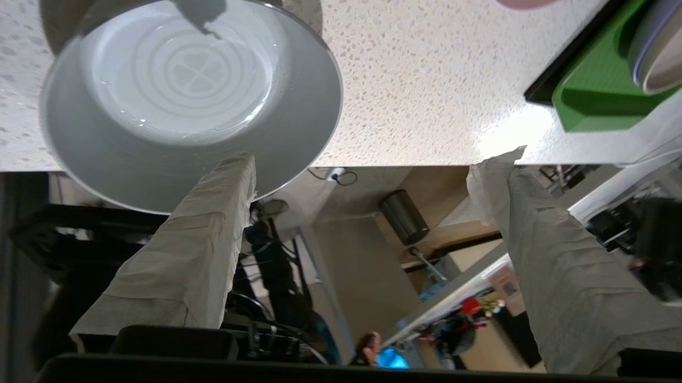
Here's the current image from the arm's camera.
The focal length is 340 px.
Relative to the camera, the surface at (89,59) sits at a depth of 146 mm.
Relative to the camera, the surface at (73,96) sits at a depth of 138 mm.
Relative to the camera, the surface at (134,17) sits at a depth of 146 mm.
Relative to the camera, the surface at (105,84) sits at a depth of 158 mm.
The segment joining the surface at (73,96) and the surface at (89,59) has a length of 19 mm.
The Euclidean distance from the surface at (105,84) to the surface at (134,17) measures 35 mm.
